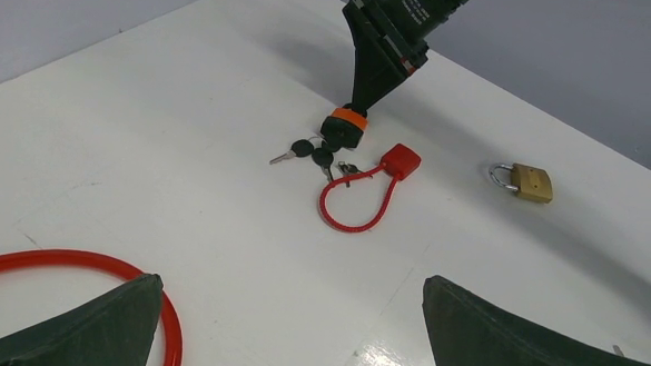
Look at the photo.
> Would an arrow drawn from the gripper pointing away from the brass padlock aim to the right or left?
Left.
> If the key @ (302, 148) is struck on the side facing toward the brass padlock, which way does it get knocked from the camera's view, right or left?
Left.
